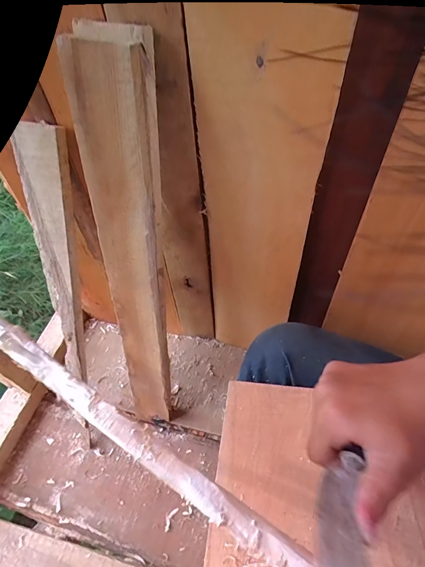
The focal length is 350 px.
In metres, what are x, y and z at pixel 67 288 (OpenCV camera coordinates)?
(-0.175, 0.006, 0.422)

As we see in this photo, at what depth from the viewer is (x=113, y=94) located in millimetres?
272

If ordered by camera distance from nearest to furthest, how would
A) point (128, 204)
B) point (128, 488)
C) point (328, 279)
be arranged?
1. point (128, 204)
2. point (328, 279)
3. point (128, 488)

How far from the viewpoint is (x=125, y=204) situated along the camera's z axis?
332mm

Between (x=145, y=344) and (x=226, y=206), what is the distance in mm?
201

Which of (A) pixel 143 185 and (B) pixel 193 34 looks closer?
(B) pixel 193 34

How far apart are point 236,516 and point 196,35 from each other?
319mm

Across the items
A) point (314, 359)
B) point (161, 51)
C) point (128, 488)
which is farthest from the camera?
point (128, 488)

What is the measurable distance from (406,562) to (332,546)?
14.3 centimetres

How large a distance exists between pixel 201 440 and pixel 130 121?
0.467 m

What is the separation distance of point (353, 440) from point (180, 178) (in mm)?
288

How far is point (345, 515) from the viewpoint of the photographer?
0.198m

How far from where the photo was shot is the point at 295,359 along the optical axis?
1.301 ft

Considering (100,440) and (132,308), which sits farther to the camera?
(100,440)

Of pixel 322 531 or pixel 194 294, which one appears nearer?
pixel 322 531

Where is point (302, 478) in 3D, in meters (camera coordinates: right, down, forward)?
(0.081, 0.174, 0.313)

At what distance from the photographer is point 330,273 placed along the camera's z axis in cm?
45.5

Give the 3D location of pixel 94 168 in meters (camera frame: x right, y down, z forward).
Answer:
(-0.107, -0.104, 0.318)

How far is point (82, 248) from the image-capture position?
0.510 meters

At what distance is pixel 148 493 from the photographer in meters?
0.513

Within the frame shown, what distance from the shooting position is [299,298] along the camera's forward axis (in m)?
0.490

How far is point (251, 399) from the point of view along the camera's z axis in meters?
0.368

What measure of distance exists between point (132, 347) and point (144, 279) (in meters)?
0.122
